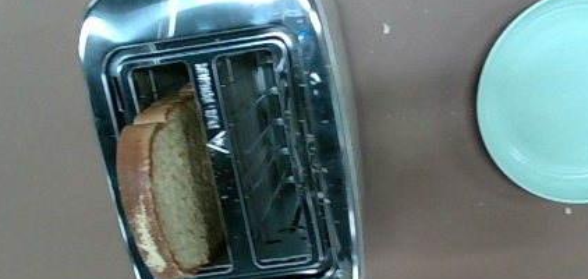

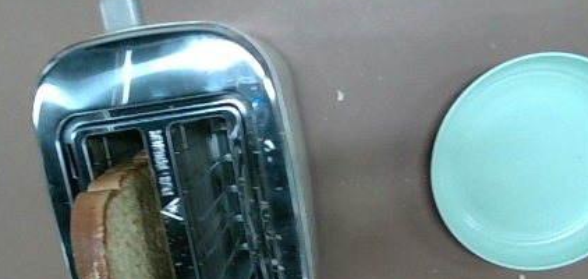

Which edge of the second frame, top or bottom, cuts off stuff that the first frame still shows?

Bottom

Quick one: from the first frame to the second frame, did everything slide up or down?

Down

